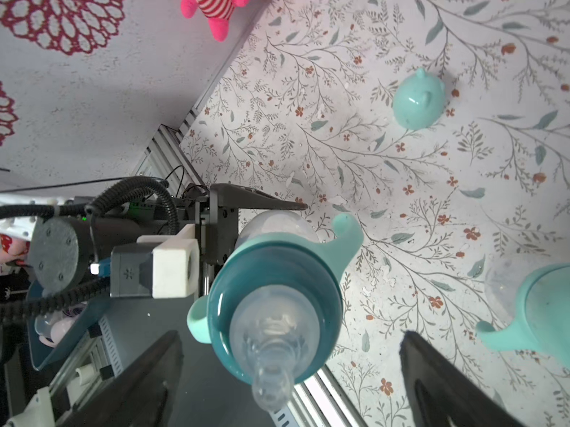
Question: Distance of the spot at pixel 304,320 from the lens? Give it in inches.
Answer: Around 4.1 in

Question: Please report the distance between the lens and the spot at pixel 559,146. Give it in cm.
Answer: Around 27.4 cm

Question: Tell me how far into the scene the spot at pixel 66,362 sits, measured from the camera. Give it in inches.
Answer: Around 28.6 in

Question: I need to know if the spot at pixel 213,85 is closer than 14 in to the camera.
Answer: No

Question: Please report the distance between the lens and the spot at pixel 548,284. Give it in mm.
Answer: Around 171 mm

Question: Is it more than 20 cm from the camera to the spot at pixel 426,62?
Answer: Yes

